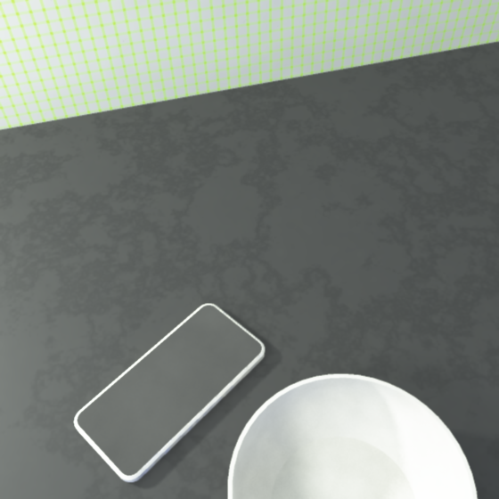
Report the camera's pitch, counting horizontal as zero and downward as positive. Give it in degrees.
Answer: 51
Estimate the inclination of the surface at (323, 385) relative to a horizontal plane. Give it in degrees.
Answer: 85
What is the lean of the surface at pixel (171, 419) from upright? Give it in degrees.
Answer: 90
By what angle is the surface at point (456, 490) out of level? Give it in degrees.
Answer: 72
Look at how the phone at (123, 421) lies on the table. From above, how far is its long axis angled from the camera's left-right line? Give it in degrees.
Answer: 47
